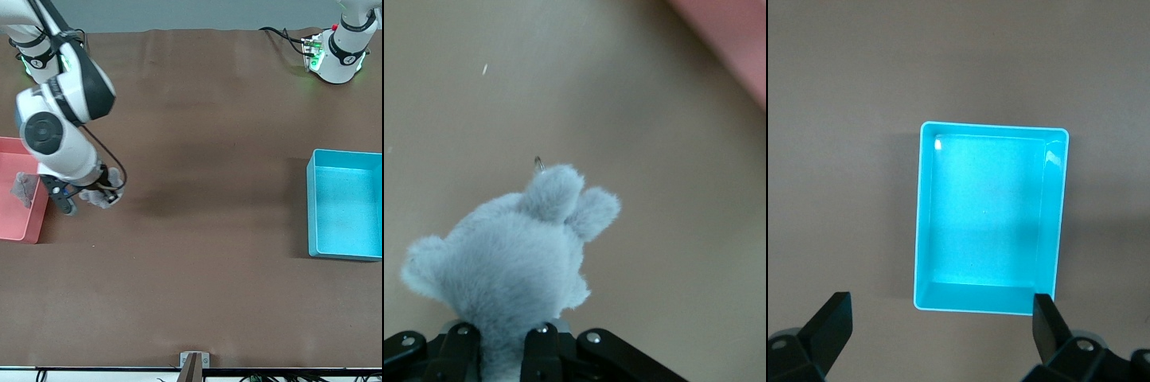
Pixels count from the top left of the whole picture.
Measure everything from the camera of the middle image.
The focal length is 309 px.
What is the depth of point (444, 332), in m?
0.127
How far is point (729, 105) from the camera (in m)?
0.330
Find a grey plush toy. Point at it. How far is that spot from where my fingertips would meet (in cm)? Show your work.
Where the fingertips would meet: pixel (509, 304), depth ≈ 16.4 cm
Grey plush toy: pixel (509, 258), depth ≈ 12.2 cm
Forward = object depth - fingertip depth = 12.2 - 16.4 = -4.2 cm
Right of the fingertips ≈ 0.3 cm
Down from the fingertips ≈ -3.4 cm
Distance = √(forward² + right² + down²) = √((-4.2)² + 0.3² + (-3.4)²) = 5.4 cm
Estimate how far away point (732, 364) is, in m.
0.400
